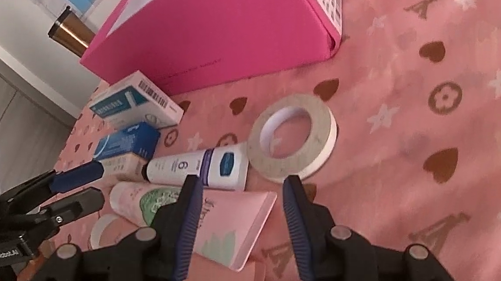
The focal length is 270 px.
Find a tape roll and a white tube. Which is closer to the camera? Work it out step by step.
Tape roll: at (314, 153), depth ≈ 14.2 cm
White tube: at (221, 167), depth ≈ 17.9 cm
Depths: 14.2 < 17.9
Answer: tape roll
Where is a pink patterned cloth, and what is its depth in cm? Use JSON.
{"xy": [460, 86], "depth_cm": 11.0}
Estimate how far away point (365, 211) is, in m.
0.113
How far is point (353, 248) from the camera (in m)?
0.067
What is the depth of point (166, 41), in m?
0.217
